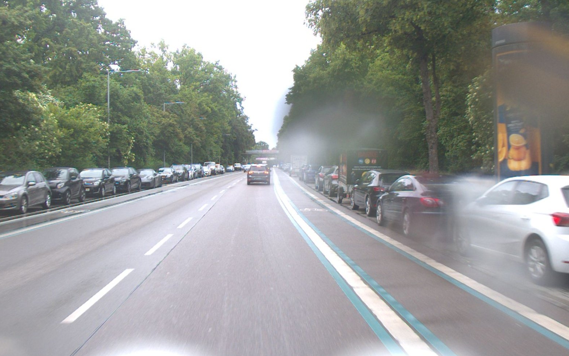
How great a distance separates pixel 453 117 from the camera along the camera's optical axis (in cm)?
3316

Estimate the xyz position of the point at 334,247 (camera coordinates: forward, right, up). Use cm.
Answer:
(1137, 97, -128)

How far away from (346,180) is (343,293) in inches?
681

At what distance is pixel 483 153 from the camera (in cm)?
2875

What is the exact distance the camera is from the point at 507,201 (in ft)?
31.0

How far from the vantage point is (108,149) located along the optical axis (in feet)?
142

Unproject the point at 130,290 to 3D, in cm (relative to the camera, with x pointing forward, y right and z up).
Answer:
(723, -190, -132)

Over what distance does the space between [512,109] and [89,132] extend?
27.4m

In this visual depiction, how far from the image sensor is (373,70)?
4185 centimetres

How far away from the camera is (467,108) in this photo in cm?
3315

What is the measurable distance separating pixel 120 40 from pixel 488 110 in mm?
61269

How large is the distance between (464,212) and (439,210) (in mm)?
1686

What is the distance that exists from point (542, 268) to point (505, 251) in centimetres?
101

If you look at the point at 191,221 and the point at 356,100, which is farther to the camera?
the point at 356,100

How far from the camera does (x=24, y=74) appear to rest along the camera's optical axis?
25758mm

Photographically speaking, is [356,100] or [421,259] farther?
[356,100]

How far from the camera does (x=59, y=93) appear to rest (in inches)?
1861

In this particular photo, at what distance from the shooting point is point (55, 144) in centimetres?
3334

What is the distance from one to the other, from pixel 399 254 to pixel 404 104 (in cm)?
4244

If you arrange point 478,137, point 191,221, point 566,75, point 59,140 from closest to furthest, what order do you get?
point 191,221 < point 566,75 < point 478,137 < point 59,140

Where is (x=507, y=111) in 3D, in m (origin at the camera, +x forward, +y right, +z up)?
(15.32, 5.78, 1.64)

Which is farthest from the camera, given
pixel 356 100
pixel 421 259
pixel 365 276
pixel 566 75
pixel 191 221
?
pixel 356 100

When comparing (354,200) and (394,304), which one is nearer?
(394,304)
